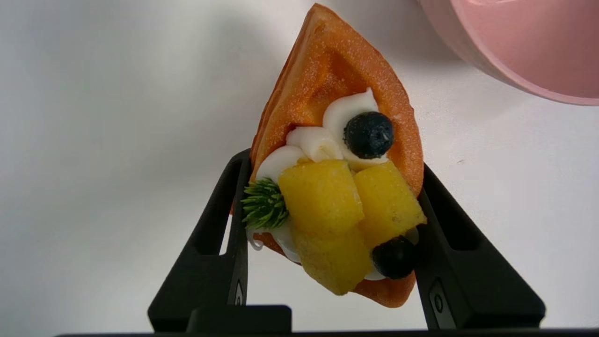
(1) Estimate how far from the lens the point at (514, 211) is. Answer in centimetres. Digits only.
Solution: 20.4
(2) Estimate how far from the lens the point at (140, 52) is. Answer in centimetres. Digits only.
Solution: 16.7
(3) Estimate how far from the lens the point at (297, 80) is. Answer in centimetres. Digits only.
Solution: 9.7
